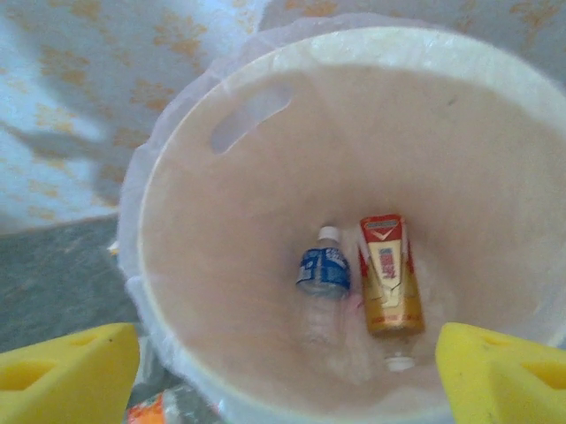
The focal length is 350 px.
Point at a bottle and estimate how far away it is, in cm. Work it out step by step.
Position in the image: (323, 282)
Opposite edges: (323, 227), (323, 347)
Span in pixels = 347 − 227 = 120 px
True span ≈ 15.0 cm
Distance = focal length × true span ÷ span in pixels = 350 × 15.0 ÷ 120 = 43.8 cm
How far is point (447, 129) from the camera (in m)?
0.285
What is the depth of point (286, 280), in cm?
43.2
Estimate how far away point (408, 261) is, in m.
0.401
